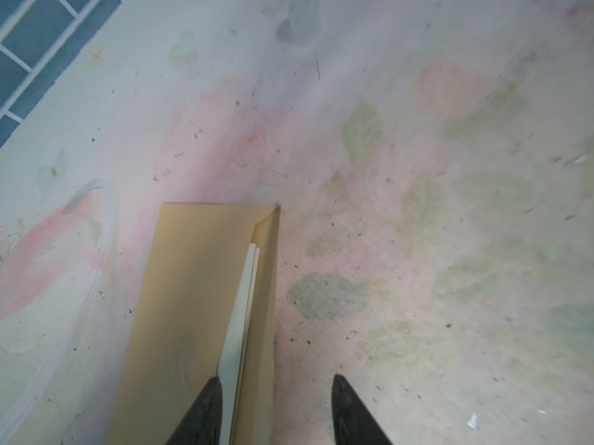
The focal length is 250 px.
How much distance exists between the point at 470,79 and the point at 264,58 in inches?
6.62

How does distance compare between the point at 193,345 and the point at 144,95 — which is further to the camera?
the point at 144,95

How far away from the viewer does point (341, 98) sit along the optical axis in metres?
0.21

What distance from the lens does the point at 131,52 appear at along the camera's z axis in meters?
0.30

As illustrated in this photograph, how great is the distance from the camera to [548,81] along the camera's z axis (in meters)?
0.18

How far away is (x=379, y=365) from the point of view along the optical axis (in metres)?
0.15

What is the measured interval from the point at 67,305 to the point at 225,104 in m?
0.23

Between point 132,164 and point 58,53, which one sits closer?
point 132,164

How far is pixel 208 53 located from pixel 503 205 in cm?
28.5

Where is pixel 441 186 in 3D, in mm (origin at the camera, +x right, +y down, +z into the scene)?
(94, -21, 176)

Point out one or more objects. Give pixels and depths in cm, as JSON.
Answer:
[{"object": "cream letter", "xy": [235, 328], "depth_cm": 17.0}, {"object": "tan envelope", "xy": [189, 307], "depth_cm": 18.1}]

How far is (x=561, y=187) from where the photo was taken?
0.16 m

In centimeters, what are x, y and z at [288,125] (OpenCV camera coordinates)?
(-0.9, -7.5, 21.6)

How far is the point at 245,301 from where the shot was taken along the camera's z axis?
0.573 ft

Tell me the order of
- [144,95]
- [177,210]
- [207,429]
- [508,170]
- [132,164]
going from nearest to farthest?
[207,429], [508,170], [177,210], [132,164], [144,95]

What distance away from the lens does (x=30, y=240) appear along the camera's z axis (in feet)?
0.79

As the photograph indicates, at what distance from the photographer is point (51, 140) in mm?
282

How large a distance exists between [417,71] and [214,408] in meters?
0.24
